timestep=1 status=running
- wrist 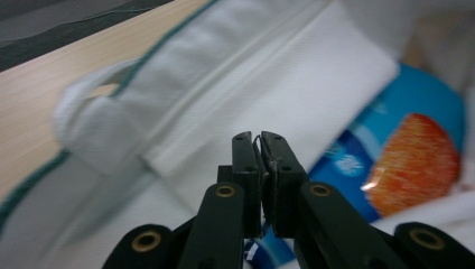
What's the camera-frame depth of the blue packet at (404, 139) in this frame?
It's roughly 16.2 centimetres from the lens.
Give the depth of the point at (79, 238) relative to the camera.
Estimated at 17.8 centimetres.
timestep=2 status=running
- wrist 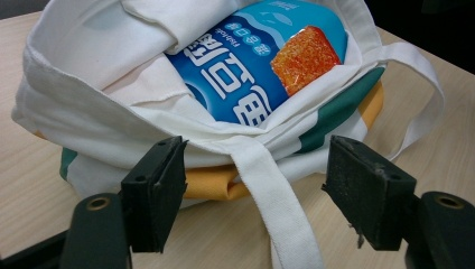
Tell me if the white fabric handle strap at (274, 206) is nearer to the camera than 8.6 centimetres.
No
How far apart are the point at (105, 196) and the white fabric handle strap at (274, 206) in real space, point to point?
8.9 centimetres or so.
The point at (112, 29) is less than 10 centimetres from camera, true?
No
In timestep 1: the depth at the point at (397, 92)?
17.7 centimetres or so.
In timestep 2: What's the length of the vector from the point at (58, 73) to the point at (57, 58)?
Approximately 6.2 centimetres.
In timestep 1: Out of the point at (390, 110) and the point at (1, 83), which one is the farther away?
the point at (1, 83)
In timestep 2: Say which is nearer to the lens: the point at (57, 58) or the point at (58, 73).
The point at (58, 73) is closer to the camera.
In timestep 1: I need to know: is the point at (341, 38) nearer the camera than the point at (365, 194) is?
No
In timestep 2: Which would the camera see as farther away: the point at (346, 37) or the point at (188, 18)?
The point at (346, 37) is the more distant one.
